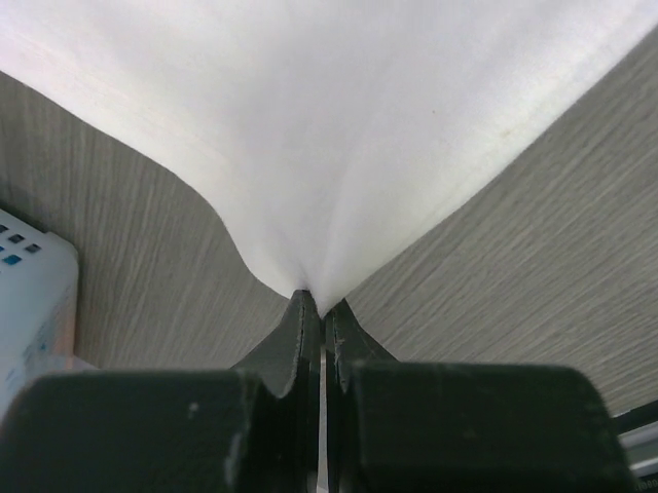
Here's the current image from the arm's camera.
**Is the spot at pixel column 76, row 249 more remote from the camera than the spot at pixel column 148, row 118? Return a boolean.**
True

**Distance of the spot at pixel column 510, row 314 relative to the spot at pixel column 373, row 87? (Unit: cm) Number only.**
12.1

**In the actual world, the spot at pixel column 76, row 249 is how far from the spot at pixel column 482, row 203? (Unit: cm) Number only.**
24.1

